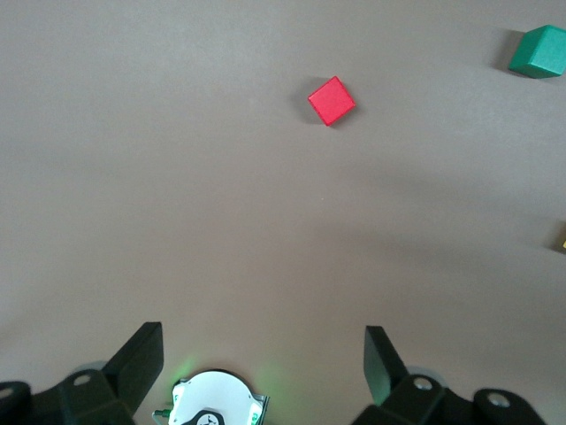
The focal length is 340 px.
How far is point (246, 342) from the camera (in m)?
0.672
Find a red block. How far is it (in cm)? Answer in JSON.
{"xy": [331, 101], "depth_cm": 47.7}
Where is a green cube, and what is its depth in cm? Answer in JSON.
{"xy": [539, 57], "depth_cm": 44.5}
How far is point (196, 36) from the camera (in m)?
0.508
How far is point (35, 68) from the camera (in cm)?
53.7
